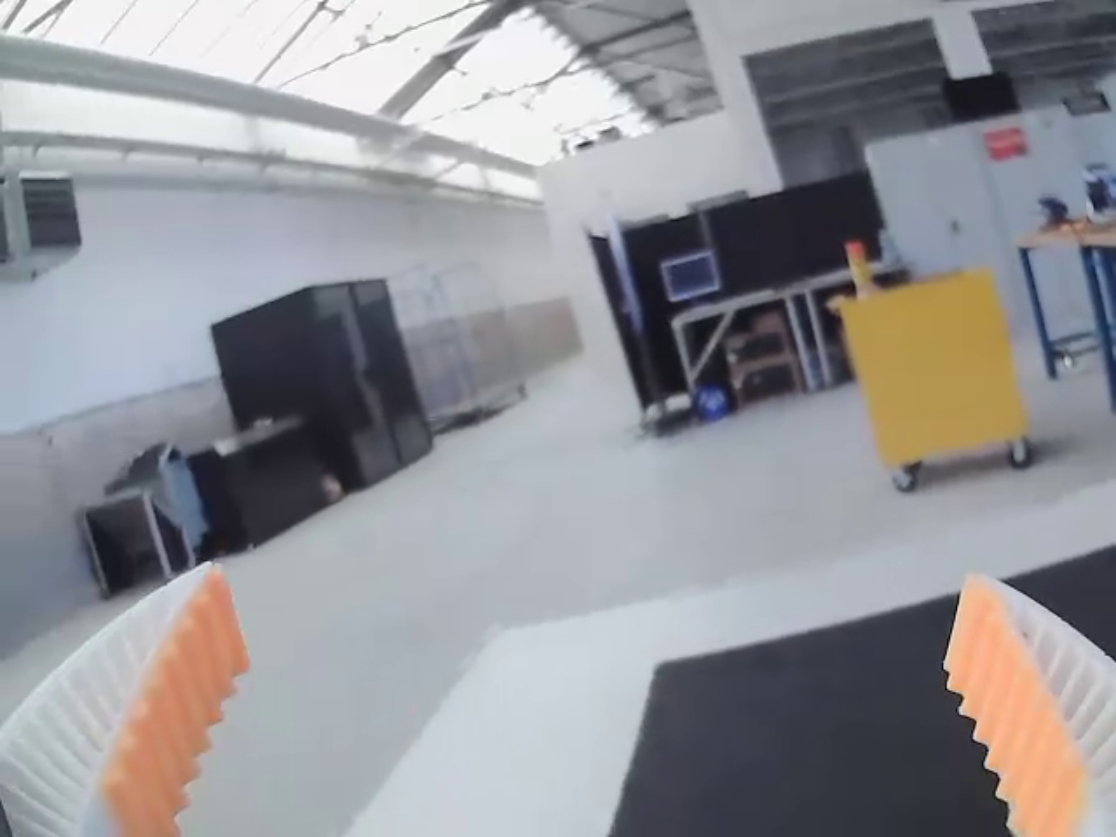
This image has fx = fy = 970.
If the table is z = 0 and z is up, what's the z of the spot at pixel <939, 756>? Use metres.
Its height is 0.000 meters.

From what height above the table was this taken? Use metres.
It's 0.360 meters up.

